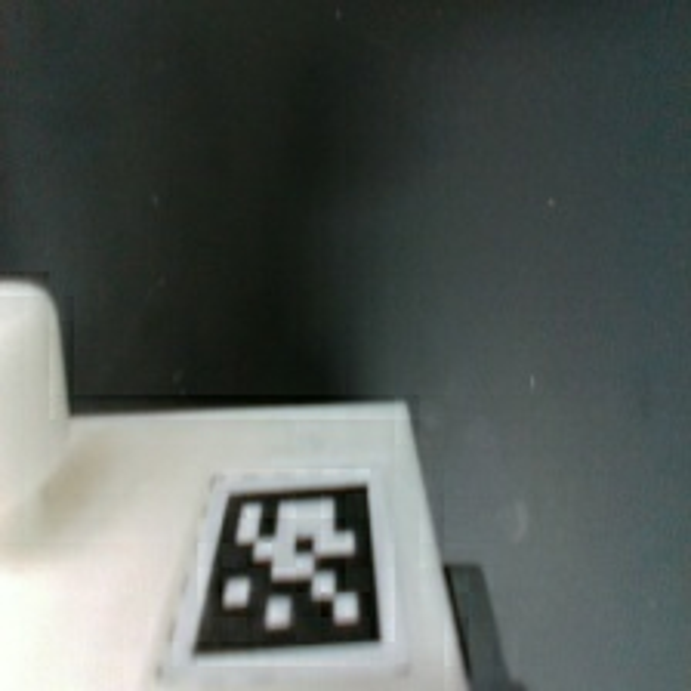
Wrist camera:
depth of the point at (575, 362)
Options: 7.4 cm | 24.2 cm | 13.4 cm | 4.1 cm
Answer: 13.4 cm
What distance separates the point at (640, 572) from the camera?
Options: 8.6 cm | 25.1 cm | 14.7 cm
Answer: 14.7 cm
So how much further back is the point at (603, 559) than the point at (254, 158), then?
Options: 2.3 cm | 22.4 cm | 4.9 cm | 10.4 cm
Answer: 2.3 cm
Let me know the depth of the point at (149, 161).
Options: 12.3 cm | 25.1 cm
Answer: 12.3 cm
